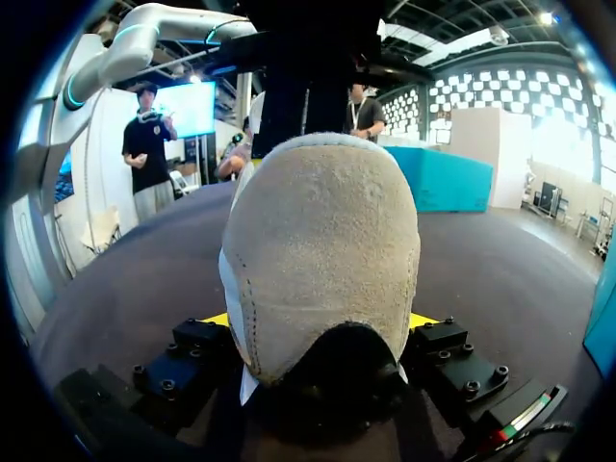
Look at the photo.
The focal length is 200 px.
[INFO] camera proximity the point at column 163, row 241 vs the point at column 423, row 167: the point at column 163, row 241
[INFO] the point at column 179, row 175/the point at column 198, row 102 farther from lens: the point at column 179, row 175
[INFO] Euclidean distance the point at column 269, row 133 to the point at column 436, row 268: 215mm
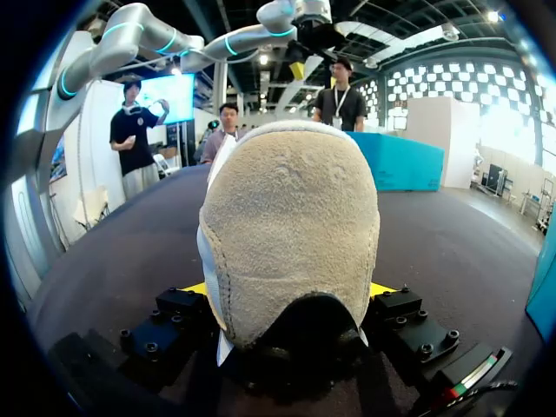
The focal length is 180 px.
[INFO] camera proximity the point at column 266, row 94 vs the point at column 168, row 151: the point at column 168, row 151
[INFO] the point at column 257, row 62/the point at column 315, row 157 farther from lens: the point at column 257, row 62
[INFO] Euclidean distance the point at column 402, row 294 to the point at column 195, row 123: 5449mm
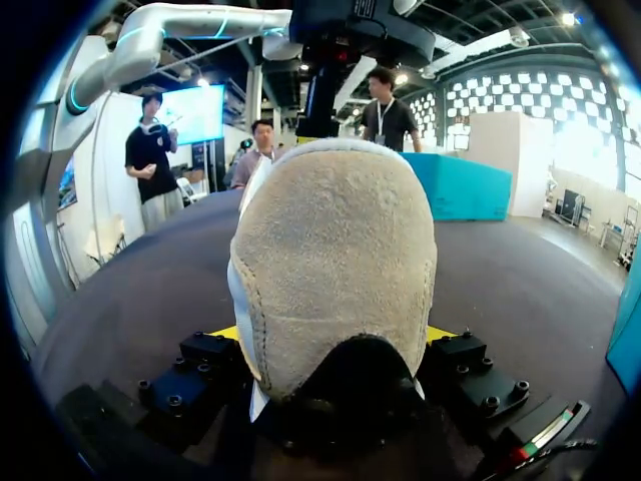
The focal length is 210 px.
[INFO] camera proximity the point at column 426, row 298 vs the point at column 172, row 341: the point at column 426, row 298
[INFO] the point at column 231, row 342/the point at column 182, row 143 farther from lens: the point at column 182, row 143
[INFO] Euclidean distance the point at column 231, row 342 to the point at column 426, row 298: 78mm
